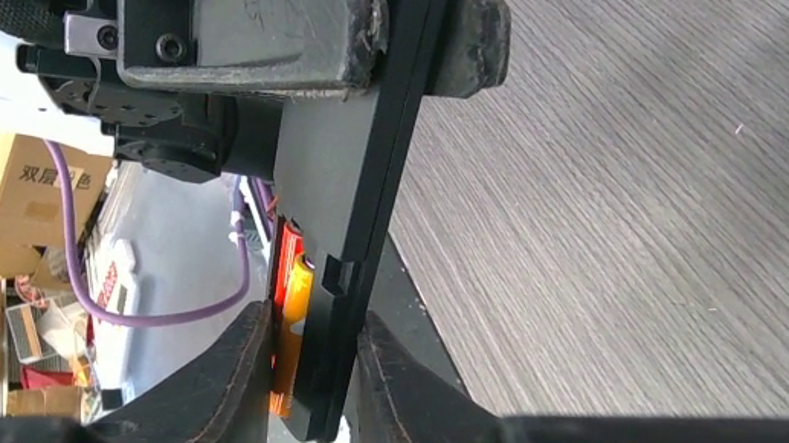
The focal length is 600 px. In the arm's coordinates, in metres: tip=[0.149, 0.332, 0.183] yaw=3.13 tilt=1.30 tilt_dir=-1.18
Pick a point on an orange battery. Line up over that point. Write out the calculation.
Orange battery: pixel (299, 281)
Going straight down, the gripper lands at: (647, 341)
Gap right in the picture ≈ 0.019 m, after correcting for the viewing angle (in raw pixels, the point is left of the landing spot)
Gap up in the picture ≈ 0.004 m
Picture right, in the arm's axes = (cos(yaw), sin(yaw)) = (cos(3.13), sin(3.13)) = (-1.000, 0.012)
Picture up, in the arm's axes = (-sin(yaw), cos(yaw)) = (-0.012, -1.000)
Move = gap right × picture right + gap up × picture up = 0.019 × (-1.000, 0.012) + 0.004 × (-0.012, -1.000) = (-0.019, -0.004) m
New position = tip + move = (0.149, 0.332) + (-0.019, -0.004) = (0.130, 0.328) m
Distance to move = √((-0.019)² + (-0.004)²) = 0.019 m
Lined up already (within 0.02 m)? 0.019 < 0.02, so yes
